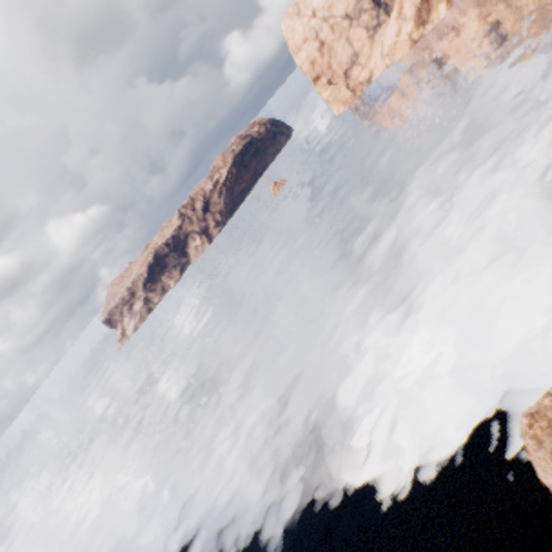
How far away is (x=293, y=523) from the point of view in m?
49.2

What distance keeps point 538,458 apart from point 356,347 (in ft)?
98.1

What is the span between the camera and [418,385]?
1831 inches

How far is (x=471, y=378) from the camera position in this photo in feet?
137

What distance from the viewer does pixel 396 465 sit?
42.6m

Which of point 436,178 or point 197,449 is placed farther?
point 197,449

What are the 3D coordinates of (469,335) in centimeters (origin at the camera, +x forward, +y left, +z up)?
(4506, -1549, -464)

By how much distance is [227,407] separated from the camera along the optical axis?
80660mm

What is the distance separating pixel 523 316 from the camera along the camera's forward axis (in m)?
40.9

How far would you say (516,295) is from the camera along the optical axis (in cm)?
4319

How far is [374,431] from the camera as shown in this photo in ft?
156

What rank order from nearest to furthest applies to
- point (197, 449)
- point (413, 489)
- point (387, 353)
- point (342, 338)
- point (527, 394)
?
point (527, 394) → point (413, 489) → point (387, 353) → point (342, 338) → point (197, 449)

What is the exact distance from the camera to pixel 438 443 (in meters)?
40.2

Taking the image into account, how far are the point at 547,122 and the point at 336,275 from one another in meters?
32.9

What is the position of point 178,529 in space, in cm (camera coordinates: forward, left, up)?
(6818, 1065, -2880)

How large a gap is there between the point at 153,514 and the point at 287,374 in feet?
88.5

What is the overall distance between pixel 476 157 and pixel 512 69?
17136mm

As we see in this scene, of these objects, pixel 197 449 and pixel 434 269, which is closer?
pixel 434 269

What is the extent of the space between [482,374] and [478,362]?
143 centimetres

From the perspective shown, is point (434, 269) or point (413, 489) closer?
point (413, 489)

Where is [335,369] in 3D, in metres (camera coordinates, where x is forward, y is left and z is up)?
(60.90, -6.51, -9.75)

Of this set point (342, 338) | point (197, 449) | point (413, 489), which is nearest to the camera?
point (413, 489)

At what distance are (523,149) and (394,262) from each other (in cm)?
1821
